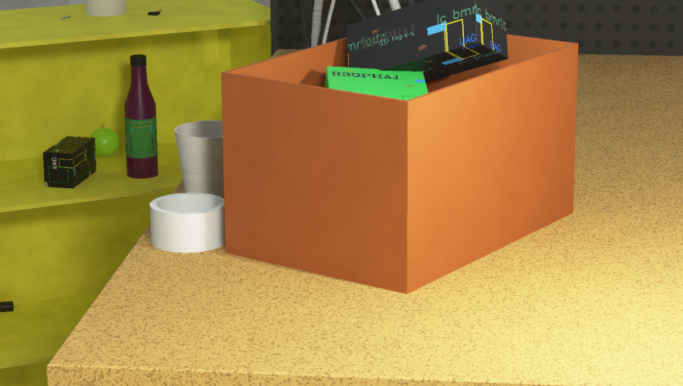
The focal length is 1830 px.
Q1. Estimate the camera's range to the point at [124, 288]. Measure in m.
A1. ~2.06 m

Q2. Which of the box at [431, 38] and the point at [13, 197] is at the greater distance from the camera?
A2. The point at [13, 197]

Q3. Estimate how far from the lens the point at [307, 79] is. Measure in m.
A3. ~2.25 m

